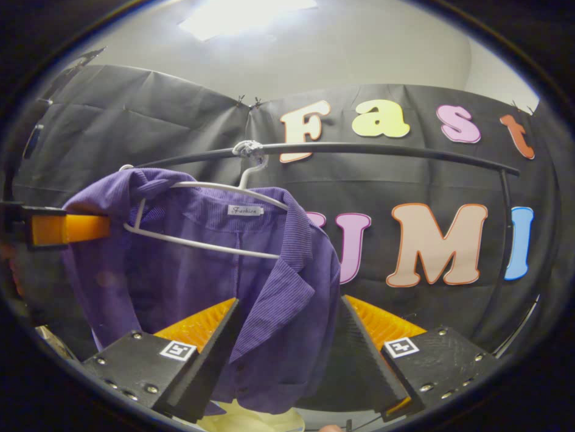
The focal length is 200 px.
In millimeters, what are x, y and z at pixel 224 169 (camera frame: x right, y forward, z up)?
(-288, 838, 245)

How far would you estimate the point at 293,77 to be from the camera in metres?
0.924

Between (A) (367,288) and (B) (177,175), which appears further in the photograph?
(A) (367,288)

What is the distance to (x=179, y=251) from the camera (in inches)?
7.77

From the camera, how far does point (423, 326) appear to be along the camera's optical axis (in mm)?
417

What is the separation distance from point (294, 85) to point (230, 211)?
3.881 feet

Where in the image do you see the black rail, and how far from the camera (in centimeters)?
(361, 148), 24.4 centimeters

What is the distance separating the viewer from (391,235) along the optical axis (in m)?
0.534

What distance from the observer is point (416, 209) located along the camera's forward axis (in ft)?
1.584

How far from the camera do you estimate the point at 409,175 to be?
1.756ft

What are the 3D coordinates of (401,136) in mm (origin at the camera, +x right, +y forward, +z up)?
(420, 574, 338)

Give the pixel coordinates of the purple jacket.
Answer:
(215, 264)

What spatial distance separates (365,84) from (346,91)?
0.372ft

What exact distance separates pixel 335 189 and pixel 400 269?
0.375 m

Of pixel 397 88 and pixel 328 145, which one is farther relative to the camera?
pixel 397 88

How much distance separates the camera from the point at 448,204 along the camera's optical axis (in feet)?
1.488

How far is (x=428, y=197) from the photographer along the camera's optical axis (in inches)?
19.34

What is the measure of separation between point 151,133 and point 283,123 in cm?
64.3
